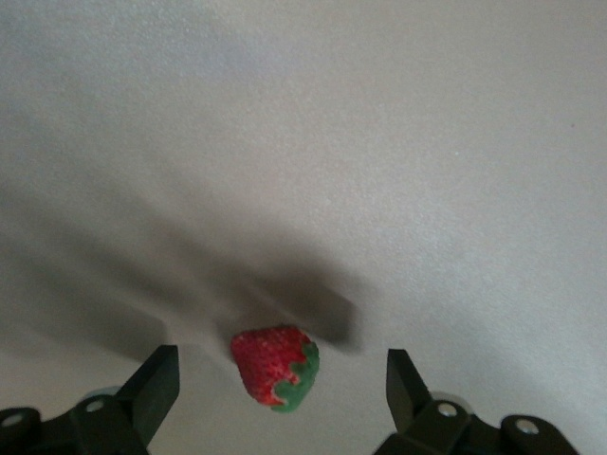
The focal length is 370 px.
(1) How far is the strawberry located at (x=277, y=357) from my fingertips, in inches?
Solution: 1.5
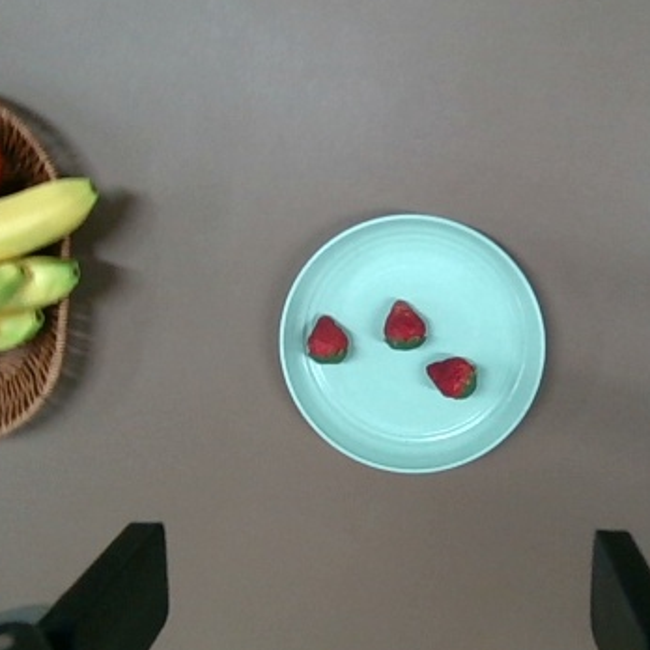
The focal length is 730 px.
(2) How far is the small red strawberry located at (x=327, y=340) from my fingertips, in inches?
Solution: 15.3
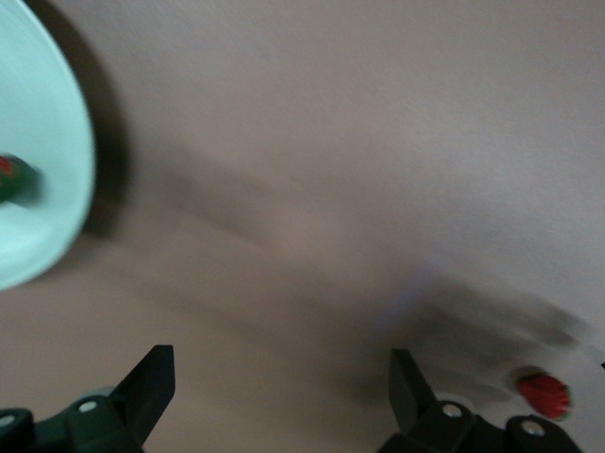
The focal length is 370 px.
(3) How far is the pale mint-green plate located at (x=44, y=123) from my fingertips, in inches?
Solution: 7.7
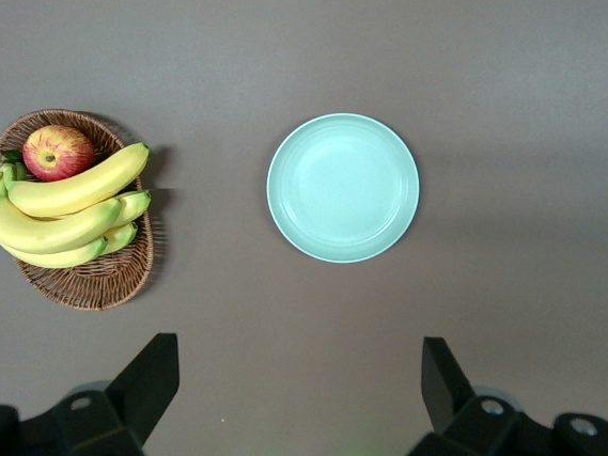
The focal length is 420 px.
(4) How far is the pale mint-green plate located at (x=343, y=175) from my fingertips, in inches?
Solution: 16.1
